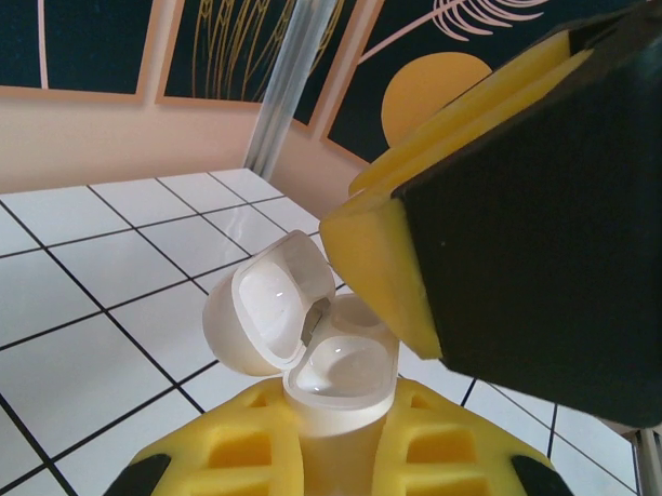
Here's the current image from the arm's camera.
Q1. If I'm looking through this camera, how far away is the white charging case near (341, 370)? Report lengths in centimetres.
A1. 8.8cm

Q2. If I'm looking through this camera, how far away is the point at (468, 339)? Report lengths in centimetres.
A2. 7.4cm

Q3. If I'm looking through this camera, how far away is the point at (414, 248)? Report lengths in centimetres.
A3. 7.0cm

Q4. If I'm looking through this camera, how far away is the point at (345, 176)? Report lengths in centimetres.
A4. 73.7cm

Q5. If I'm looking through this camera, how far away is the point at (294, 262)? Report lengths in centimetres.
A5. 10.8cm

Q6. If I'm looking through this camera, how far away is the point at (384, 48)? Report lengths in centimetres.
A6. 65.5cm

